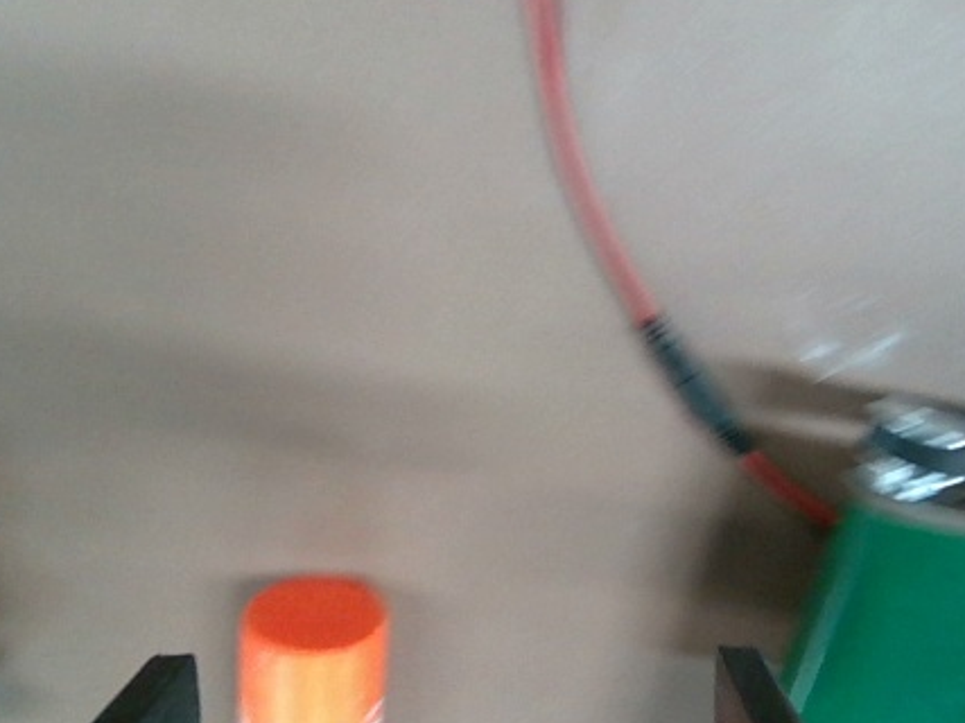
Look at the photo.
If x were measured leftward from the right edge, which of the orange cylinder at (313, 715) and the image centre would have the higher x, the centre or the object?
the object
Which image direction, right or left, takes a centred tool toward the orange cylinder at (313, 715)?
left
